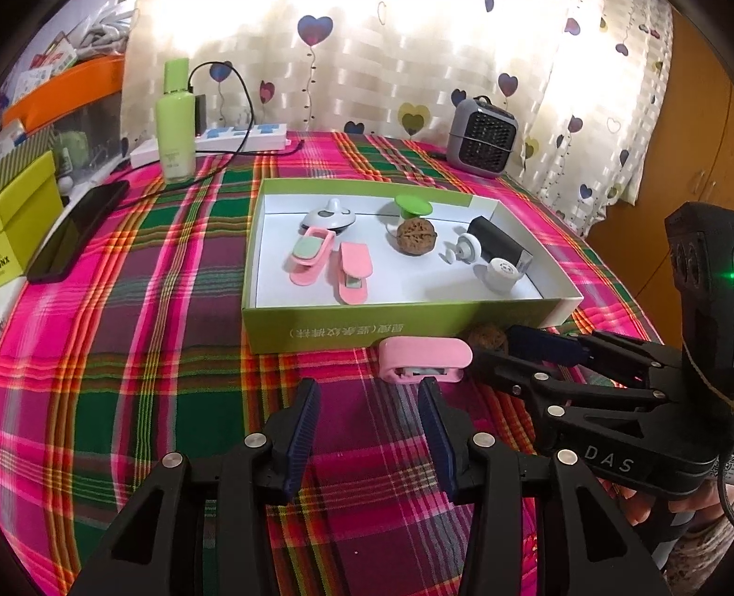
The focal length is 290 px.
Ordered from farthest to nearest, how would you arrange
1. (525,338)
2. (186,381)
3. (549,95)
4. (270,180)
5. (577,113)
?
(577,113) > (549,95) > (270,180) > (525,338) > (186,381)

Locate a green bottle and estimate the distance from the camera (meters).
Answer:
(175, 125), 0.218 meters

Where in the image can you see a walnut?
(416, 235)

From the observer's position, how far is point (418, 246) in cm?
21.4

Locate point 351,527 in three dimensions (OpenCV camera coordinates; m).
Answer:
(-0.007, 0.096, 0.093)

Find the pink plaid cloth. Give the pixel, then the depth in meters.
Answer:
(135,344), 0.129 meters

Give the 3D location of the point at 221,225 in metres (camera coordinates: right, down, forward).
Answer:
(-0.122, -0.062, 0.215)

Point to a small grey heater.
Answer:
(483,139)

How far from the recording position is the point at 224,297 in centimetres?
16.5

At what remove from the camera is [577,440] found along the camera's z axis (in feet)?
0.230

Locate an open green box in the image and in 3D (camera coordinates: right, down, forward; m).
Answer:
(322, 328), at (-0.021, 0.015, 0.136)

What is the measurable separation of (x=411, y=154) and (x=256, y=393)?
1.485ft

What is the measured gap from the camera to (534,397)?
10.1 centimetres

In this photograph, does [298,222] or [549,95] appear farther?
[549,95]

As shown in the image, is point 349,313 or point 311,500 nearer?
point 311,500

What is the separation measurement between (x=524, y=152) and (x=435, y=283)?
59.5 centimetres

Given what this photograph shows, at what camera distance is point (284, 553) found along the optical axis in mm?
79

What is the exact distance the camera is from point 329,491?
0.103m

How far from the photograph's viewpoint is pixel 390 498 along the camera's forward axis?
0.343ft

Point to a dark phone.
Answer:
[74,232]

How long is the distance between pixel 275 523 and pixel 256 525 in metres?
0.063

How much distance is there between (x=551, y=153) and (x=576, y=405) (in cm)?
79.8

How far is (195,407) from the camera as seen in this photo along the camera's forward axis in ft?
0.380
